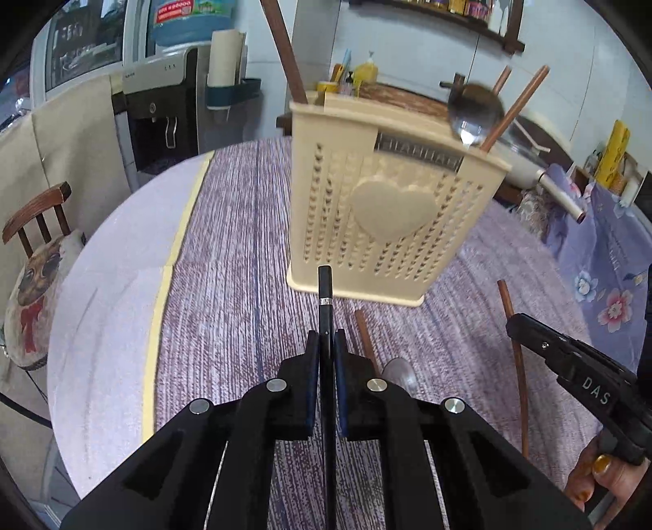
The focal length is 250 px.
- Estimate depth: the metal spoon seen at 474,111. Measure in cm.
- 13.1 cm
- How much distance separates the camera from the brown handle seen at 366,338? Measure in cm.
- 19.4 cm
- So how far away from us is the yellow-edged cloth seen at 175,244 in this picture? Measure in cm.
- 23.7 cm
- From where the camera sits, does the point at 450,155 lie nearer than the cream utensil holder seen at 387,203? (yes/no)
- yes
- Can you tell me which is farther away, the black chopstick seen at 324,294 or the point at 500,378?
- the point at 500,378
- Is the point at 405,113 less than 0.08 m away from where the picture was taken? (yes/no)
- no
